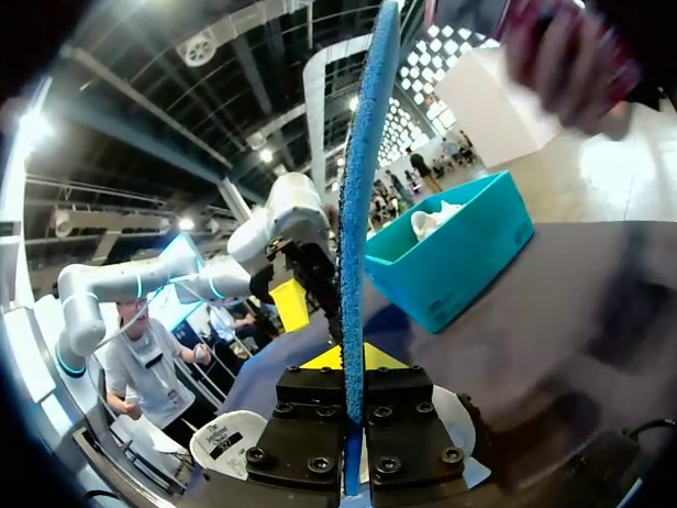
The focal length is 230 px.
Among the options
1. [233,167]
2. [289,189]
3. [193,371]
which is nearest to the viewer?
[289,189]

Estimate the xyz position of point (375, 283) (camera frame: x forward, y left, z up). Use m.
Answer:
(0.595, -0.096, -0.076)

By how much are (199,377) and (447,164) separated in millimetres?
7742

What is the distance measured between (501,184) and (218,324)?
11.798 feet

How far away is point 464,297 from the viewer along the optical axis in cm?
32.3

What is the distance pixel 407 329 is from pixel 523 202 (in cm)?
33.3

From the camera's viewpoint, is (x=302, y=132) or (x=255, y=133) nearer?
(x=255, y=133)

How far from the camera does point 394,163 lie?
6.879m

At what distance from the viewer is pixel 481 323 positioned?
26.9cm

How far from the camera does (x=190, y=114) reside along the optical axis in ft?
12.436

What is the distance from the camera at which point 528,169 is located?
282.2 cm

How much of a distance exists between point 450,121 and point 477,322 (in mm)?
7274

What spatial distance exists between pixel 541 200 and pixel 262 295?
2891 mm

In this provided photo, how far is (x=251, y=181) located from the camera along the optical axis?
7290mm

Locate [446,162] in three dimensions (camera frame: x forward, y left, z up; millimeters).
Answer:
(6184, -3286, 2869)

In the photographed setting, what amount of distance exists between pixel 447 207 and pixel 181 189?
711.9cm

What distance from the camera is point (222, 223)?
7108 mm

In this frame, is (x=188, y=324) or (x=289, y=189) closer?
(x=289, y=189)

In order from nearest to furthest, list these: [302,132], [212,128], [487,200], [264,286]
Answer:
1. [264,286]
2. [487,200]
3. [212,128]
4. [302,132]

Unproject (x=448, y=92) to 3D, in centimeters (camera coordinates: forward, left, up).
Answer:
(431.8, -268.9, 412.7)

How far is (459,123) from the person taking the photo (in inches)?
186.43

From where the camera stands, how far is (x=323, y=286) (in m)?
0.293

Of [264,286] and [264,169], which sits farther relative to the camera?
[264,169]
